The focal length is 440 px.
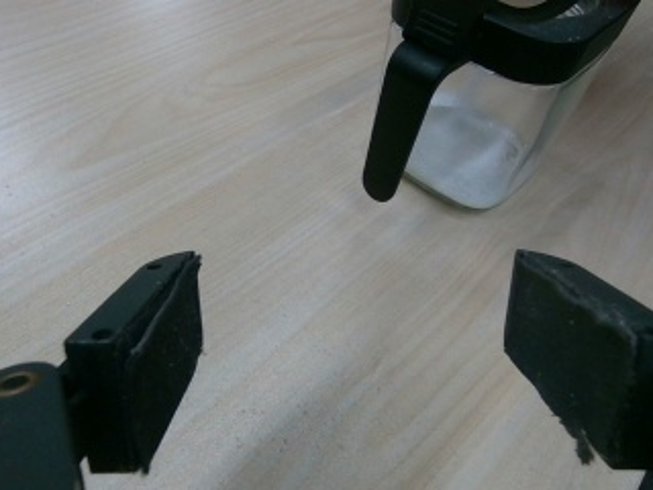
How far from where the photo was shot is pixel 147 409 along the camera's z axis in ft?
0.23

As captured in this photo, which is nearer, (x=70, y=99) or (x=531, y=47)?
(x=531, y=47)

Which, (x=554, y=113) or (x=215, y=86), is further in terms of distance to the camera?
(x=215, y=86)

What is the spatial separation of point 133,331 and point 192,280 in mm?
25

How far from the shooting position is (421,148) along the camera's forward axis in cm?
19.5

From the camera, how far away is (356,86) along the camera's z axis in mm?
259

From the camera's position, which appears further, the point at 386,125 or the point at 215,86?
the point at 215,86

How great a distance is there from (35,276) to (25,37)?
0.19 meters

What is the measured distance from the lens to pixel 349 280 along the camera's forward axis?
0.576 ft

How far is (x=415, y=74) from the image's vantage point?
0.473 ft

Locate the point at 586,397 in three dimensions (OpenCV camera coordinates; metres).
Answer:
(0.044, 0.026, 0.074)

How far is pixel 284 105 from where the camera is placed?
0.24 metres

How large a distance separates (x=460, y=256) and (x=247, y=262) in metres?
0.09

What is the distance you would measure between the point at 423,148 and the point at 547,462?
12.7 centimetres

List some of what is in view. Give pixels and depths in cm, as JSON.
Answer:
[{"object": "jar", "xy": [484, 133], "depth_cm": 17.9}]

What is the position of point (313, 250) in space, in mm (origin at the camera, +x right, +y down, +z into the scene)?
(-6, 2, 183)

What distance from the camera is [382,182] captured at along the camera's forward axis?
0.568 feet

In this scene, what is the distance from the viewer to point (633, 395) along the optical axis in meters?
0.07
